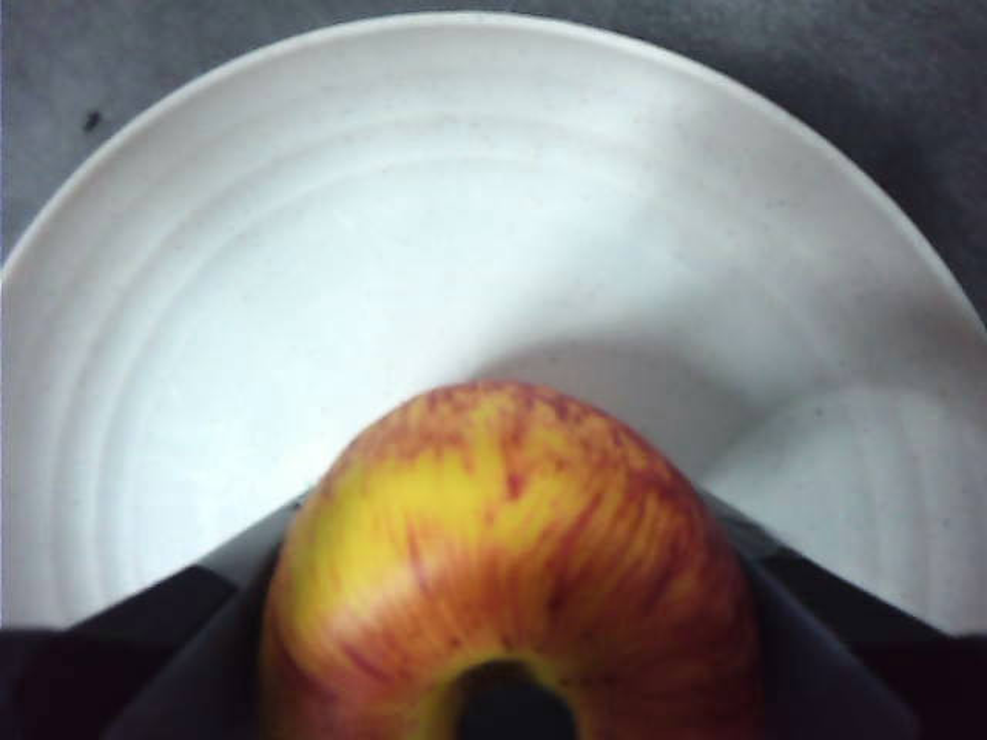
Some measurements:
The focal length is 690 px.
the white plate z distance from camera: 13.7 cm.
